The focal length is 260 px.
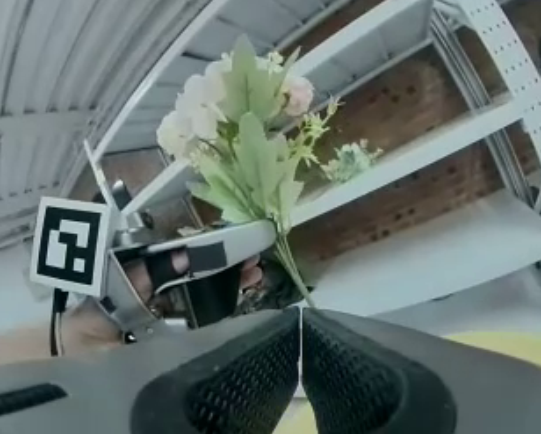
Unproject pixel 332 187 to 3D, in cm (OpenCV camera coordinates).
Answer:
(21.6, -10.2, 89.8)

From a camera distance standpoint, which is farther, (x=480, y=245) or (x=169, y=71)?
(x=169, y=71)

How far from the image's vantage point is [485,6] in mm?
434

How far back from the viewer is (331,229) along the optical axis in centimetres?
159.7

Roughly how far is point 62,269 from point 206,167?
0.424ft

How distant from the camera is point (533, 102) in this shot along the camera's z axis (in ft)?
1.51

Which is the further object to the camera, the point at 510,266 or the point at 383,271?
the point at 383,271

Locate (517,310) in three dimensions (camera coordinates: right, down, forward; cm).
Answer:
(103.3, 43.9, 84.2)

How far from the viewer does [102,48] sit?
72.43 inches

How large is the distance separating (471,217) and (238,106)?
4.034ft

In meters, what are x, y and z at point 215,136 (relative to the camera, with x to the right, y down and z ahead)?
(-0.043, -0.061, 0.196)

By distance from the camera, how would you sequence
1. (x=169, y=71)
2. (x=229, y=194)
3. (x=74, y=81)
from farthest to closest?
1. (x=74, y=81)
2. (x=169, y=71)
3. (x=229, y=194)

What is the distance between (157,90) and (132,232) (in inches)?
49.26

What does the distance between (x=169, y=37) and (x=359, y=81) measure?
1.50 metres

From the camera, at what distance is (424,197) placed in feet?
4.16

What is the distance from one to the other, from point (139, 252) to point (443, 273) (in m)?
0.94

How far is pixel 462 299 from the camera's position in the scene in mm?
1115

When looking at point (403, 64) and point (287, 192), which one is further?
point (403, 64)

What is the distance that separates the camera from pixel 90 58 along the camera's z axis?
1.88m

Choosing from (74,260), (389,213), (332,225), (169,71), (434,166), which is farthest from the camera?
(332,225)

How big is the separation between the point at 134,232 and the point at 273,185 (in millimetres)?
114

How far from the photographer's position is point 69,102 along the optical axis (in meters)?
2.27

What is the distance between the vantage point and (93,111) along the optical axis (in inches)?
101.85
